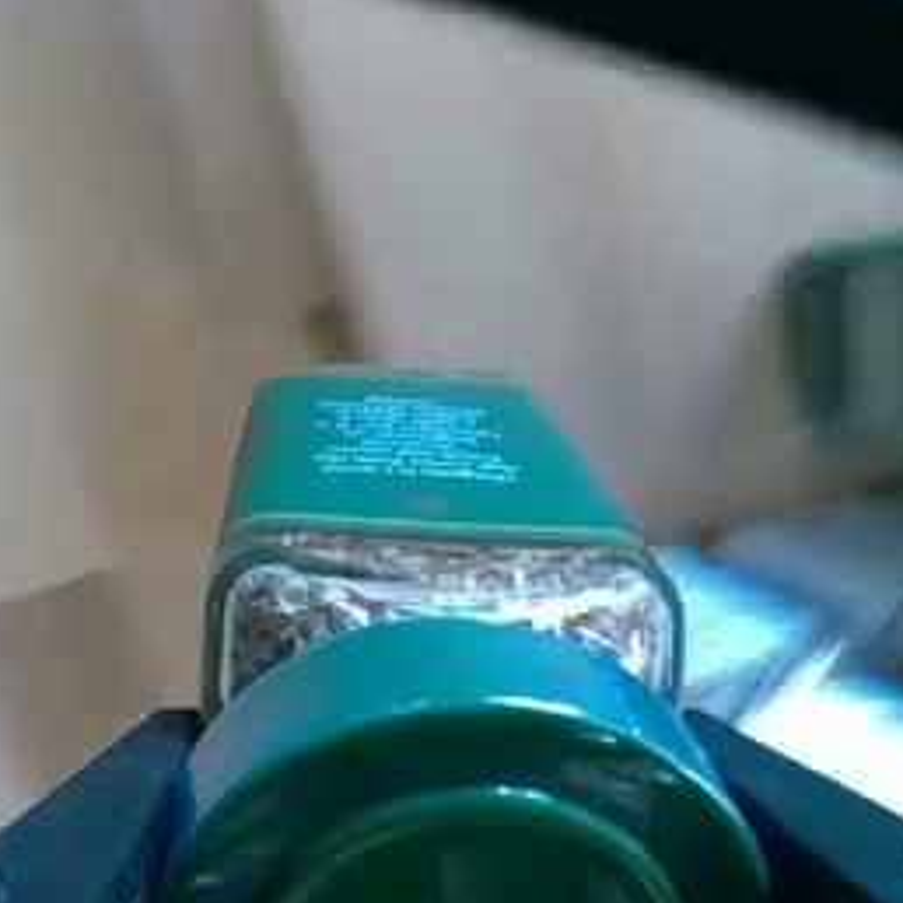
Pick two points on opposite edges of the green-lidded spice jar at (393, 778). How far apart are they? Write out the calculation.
Actual size ≈ 3.8 cm
Endpoints: (198, 750), (749, 831)
Size in pixels = √((749 - 198)² + (831 - 750)²) = 557 px
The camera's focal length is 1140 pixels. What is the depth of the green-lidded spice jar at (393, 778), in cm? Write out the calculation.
Depth = focal length × actual size / size in pixels = 1140 × 3.8 / 557 = 7.8 cm
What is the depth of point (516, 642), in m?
0.08
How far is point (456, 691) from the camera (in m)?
0.07
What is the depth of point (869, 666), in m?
0.18
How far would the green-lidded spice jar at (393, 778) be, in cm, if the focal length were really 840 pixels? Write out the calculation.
Depth = focal length × actual size / size in pixels = 840 × 3.8 / 557 = 5.7 cm
